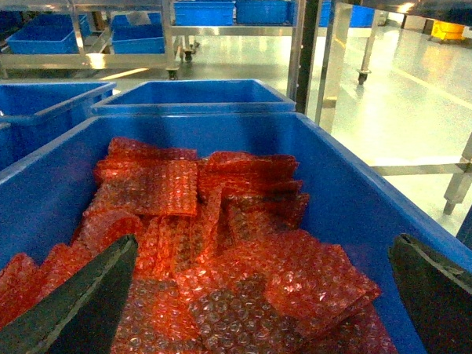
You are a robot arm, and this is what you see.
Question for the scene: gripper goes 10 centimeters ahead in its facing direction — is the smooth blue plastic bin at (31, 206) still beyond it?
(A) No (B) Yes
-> (B) Yes
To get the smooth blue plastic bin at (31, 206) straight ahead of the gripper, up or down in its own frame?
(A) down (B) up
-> (A) down
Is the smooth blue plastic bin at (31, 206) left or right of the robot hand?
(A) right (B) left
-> (B) left
